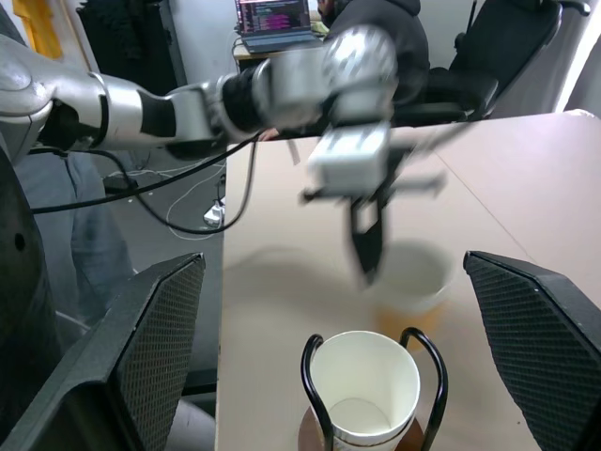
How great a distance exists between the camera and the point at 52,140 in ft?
0.967

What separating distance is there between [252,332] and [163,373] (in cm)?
33.5

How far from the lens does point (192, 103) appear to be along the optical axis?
37.6cm

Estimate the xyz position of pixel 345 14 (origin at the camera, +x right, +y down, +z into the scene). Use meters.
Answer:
(0.134, -0.568, 0.990)

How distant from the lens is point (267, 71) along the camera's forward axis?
33.6 cm

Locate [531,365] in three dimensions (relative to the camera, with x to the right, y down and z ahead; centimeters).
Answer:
(4.8, 2.9, 7.5)

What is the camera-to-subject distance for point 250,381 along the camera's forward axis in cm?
35.3

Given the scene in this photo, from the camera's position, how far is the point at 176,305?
0.267ft

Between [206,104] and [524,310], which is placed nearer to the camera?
[524,310]

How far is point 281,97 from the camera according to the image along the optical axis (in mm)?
327

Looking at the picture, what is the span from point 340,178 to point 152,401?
0.679 feet

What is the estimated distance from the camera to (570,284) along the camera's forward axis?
0.075m

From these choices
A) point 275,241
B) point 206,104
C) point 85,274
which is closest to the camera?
point 206,104

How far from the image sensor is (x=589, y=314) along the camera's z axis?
67mm

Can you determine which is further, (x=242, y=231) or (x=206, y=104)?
(x=242, y=231)

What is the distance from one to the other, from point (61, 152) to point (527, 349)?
0.378 m

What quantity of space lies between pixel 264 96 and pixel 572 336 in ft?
1.054

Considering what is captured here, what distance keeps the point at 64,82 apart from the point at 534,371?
1.127ft

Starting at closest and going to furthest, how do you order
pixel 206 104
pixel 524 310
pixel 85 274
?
pixel 524 310
pixel 206 104
pixel 85 274

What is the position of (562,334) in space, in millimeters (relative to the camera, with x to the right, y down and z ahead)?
(48, 20, 66)

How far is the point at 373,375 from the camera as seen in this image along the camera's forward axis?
0.961 feet

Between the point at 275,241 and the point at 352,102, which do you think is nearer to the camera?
the point at 352,102
